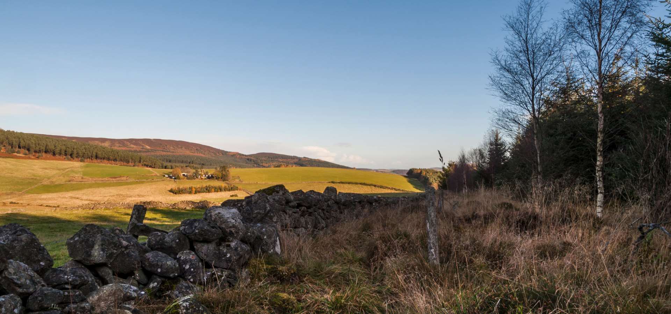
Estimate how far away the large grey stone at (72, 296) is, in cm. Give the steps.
Opposite edges: (63, 300), (85, 299)
True size ≈ 18.4 cm
Apparent size = sqrt((85 - 63)^2 + (300 - 299)^2) = 22 px
Focal length ≈ 320 px
Distance = focal length * true size / apparent size = 320 * 18.4 / 22 = 267.6 cm
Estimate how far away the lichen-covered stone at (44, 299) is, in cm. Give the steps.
Opposite edges: (26, 302), (64, 293)
True size ≈ 30.2 cm
Apparent size = sqrt((64 - 26)^2 + (302 - 293)^2) = 39 px
Distance = focal length * true size / apparent size = 320 * 30.2 / 39 = 247.8 cm
